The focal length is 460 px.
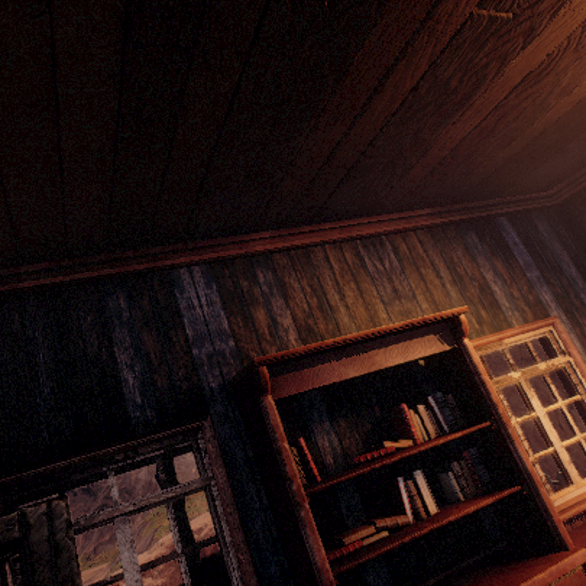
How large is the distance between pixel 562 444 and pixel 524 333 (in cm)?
110

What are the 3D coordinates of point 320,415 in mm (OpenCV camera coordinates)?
(202, 1025, 3947)

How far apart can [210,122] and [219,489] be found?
2.52 meters

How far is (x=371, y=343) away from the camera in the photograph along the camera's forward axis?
12.6ft

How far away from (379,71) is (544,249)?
13.1 feet

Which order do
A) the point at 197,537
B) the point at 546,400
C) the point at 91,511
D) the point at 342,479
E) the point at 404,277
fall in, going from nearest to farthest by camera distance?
the point at 342,479 < the point at 404,277 < the point at 197,537 < the point at 546,400 < the point at 91,511

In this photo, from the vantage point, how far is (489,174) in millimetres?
5117

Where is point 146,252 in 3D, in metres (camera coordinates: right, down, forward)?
(-1.26, -0.35, 3.82)

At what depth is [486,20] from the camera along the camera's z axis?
2.89 metres

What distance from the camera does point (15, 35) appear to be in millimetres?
1773

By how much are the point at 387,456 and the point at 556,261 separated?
3.63 m

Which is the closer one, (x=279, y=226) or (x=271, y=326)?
(x=271, y=326)

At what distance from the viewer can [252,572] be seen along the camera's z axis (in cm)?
317

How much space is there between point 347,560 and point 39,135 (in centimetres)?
322

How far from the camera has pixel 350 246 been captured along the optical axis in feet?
15.9

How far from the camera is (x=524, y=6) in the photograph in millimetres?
2907

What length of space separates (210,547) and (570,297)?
7.89m

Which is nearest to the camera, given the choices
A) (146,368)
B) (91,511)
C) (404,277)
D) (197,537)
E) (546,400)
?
(146,368)

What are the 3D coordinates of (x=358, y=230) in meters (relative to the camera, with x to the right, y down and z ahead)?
(0.62, -0.64, 4.85)

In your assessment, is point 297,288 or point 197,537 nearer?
point 297,288

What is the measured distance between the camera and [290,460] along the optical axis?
3088 millimetres

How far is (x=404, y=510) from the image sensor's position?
363cm

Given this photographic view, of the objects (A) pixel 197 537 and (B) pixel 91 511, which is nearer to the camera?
(A) pixel 197 537
